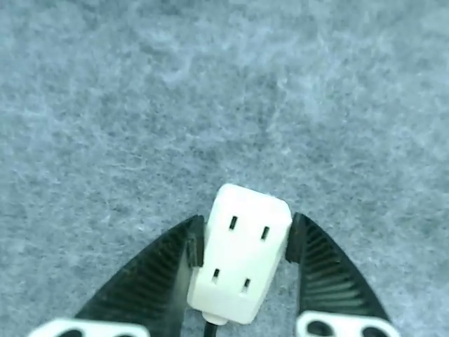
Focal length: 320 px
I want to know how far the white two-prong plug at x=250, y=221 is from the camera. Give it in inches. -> 4.4 inches
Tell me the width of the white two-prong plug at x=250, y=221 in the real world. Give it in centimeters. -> 2.6 centimeters
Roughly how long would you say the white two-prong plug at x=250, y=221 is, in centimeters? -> 5.3 centimeters
